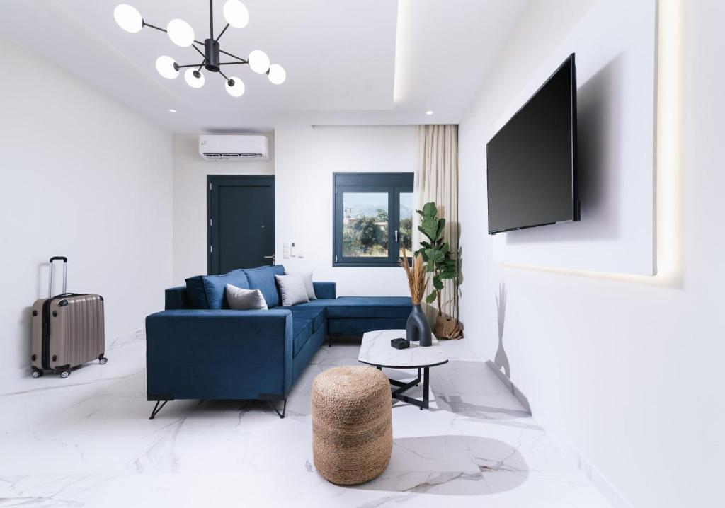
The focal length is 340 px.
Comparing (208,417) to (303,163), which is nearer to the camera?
(208,417)

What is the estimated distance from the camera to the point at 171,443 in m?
1.85

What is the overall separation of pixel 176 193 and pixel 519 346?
16.1ft

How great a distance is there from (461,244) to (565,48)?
279 cm

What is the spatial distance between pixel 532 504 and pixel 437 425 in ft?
2.26

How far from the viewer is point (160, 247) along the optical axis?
185 inches

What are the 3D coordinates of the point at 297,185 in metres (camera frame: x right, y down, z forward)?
(-0.92, -0.97, 4.74)

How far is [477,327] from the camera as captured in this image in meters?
3.66

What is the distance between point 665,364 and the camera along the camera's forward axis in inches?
45.2

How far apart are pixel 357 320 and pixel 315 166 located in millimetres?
2284

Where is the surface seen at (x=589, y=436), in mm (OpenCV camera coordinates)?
(1074, 866, 1587)

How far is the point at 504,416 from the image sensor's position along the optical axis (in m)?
2.17

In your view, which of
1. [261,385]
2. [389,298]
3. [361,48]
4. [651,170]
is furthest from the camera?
[389,298]

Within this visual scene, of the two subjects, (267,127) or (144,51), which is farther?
(267,127)

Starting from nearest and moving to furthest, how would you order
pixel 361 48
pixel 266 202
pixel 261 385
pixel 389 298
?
pixel 261 385
pixel 361 48
pixel 389 298
pixel 266 202

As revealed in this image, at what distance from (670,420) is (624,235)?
0.66 meters

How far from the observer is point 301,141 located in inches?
186

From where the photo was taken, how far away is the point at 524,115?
1978mm

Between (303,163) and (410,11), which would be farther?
(303,163)

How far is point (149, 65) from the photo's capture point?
9.57ft

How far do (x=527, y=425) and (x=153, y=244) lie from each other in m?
4.74

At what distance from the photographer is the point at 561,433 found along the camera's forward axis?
1.82 m

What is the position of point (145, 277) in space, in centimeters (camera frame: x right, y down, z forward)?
(-284, 31, 439)
